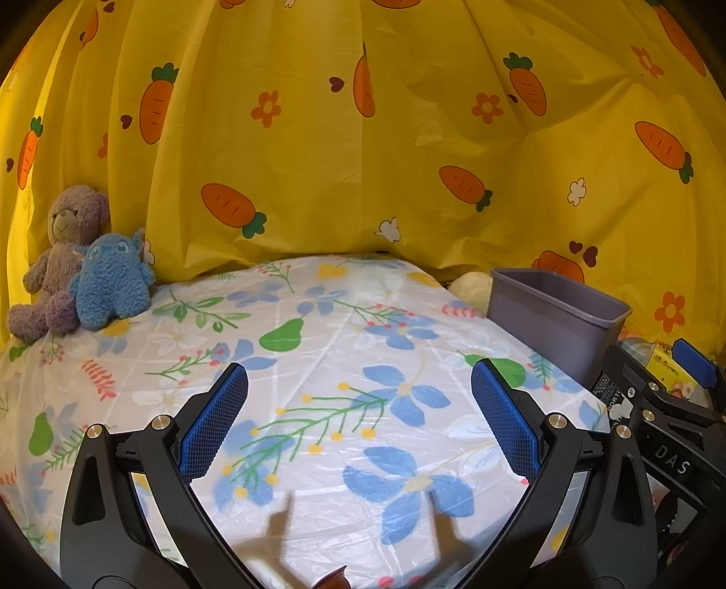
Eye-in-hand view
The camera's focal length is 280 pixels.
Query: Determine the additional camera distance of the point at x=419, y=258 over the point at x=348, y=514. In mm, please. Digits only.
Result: 497
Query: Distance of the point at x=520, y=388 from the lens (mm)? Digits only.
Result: 268
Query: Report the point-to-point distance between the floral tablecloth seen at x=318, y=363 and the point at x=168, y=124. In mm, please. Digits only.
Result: 473
